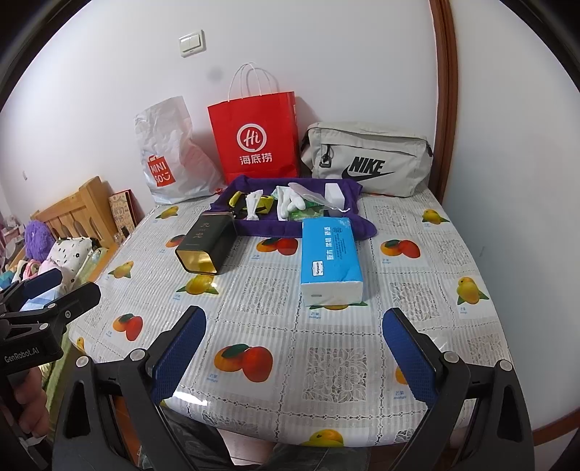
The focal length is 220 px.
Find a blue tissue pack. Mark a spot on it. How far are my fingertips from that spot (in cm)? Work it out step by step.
Where the fingertips would meet: pixel (296, 307), depth ≈ 12.9 cm
Blue tissue pack: pixel (331, 277), depth ≈ 30.1 cm
Forward = object depth - fingertip depth = 30.1 - 12.9 = 17.2 cm
Right of the fingertips ≈ 4.9 cm
Down from the fingertips ≈ 0.6 cm
Total distance = √(forward² + right² + down²) = √(17.2² + 4.9² + 0.6²) = 17.9 cm
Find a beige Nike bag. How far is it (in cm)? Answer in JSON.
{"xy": [389, 161], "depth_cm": 51.6}
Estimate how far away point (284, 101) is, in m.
0.49
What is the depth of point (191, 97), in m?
0.57
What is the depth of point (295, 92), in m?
0.57
